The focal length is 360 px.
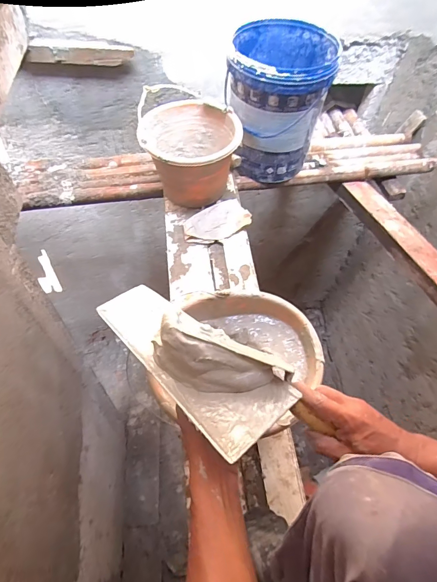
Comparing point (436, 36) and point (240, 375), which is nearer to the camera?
point (240, 375)

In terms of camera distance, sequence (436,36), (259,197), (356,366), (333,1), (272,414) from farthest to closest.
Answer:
(356,366)
(259,197)
(333,1)
(436,36)
(272,414)

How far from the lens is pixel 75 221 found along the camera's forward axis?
1709 millimetres

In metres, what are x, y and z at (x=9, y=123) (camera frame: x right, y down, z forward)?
(-0.744, -0.595, 1.266)

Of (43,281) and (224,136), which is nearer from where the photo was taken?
(224,136)

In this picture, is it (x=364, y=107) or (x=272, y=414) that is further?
(x=364, y=107)

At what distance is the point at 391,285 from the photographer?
166.7 cm

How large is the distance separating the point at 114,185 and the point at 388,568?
109.2cm

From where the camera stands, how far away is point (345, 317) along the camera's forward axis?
7.172 feet

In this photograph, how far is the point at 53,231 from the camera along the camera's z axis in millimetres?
1781

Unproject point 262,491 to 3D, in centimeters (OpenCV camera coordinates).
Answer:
(7.8, 35.8, 63.7)

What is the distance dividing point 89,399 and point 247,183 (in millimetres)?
975

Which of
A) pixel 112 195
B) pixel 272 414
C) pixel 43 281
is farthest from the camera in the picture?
pixel 43 281

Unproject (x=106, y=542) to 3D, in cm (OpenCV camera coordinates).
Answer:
(-45.8, 102.4, 145.2)

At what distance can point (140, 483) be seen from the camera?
1.955m

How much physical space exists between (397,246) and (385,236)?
5.7 centimetres

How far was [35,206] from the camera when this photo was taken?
105.7 centimetres

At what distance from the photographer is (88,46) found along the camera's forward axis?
3.628 ft

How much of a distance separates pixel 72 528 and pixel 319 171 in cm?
137.4

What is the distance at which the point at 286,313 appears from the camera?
2.077 feet

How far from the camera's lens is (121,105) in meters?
1.277

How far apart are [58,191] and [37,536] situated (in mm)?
927

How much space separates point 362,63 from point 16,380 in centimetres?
143.6
